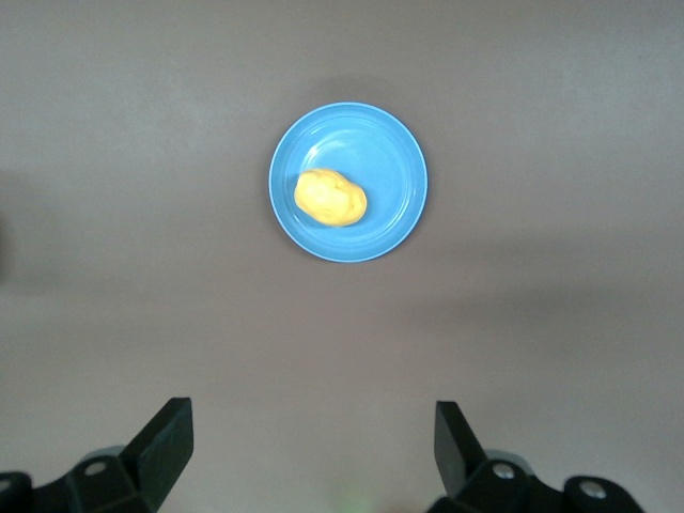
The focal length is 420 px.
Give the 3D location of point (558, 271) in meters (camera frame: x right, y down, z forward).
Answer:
(0.293, 0.019, 0.565)

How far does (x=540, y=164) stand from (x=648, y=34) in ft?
0.63

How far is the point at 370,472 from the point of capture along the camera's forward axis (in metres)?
0.64

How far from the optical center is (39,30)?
1.679 ft

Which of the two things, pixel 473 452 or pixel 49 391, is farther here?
pixel 49 391

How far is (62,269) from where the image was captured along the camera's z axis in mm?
577

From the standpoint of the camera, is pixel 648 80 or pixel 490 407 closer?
pixel 648 80

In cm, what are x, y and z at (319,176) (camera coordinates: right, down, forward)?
(-3.1, -9.7, 49.5)

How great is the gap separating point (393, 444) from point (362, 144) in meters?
0.44

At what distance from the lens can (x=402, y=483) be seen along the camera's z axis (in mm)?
641

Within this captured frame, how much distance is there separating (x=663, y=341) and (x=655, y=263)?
0.383 feet

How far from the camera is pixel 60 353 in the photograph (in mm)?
605

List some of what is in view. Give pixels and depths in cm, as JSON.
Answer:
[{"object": "potato", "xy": [329, 197], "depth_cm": 49.3}]

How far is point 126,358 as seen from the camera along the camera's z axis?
1.983 feet

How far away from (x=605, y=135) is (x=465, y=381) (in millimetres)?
380

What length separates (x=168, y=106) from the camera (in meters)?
0.53

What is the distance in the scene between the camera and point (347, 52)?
0.51 m

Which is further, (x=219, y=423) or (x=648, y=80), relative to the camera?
(x=219, y=423)
